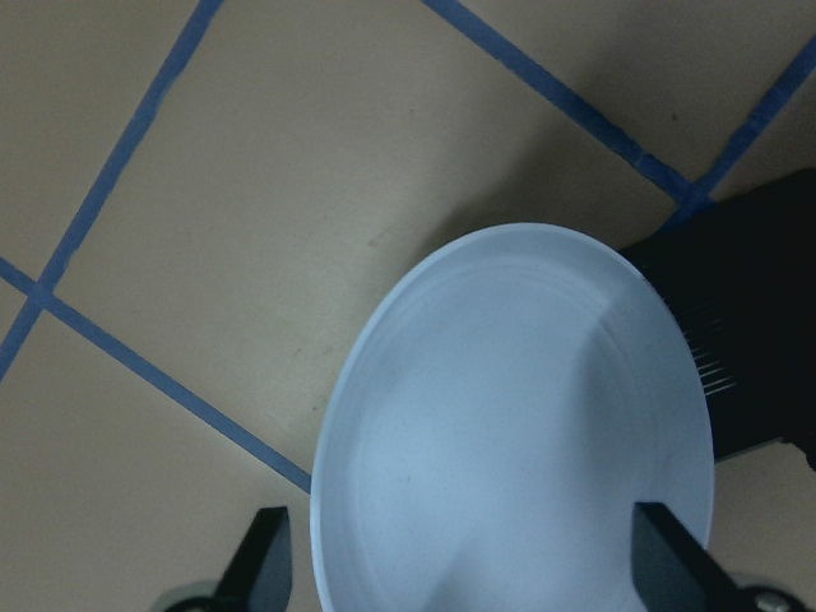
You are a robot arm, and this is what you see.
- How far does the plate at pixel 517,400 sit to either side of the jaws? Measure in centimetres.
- It's 3.6cm to the right.
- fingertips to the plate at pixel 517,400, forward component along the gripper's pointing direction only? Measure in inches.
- Close to 4.6in.
